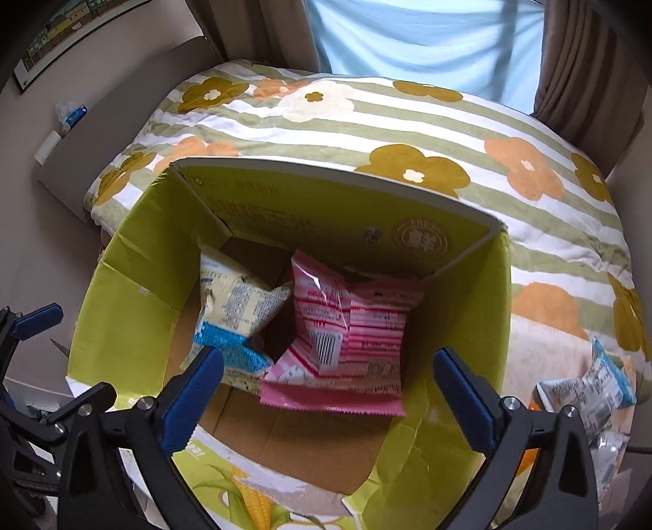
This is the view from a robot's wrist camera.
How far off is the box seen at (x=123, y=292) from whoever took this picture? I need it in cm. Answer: Its depth is about 18.9cm.
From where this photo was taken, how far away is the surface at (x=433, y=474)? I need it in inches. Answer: Approximately 4.1in.
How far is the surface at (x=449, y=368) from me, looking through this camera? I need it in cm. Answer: Somewhere near 9.1cm.
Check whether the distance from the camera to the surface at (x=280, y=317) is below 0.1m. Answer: No
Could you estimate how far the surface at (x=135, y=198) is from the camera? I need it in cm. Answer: Approximately 50.7cm.
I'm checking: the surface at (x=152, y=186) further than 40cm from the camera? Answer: No
